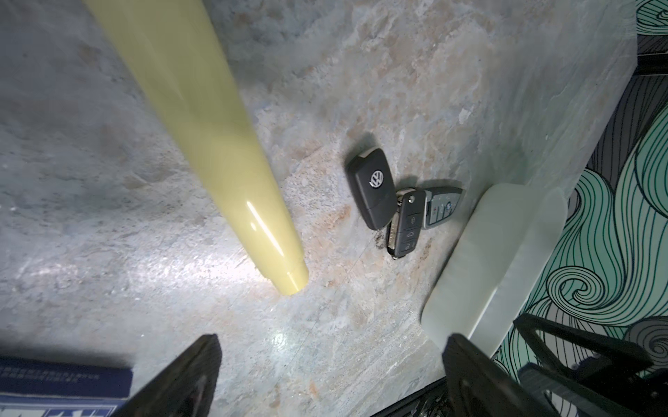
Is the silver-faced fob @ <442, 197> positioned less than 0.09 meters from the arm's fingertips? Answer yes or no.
no
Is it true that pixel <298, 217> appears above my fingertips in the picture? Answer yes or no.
Yes.
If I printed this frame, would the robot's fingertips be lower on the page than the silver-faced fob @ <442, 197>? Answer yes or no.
Yes.
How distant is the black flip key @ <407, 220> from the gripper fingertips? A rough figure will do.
Around 6 inches, I'd say.
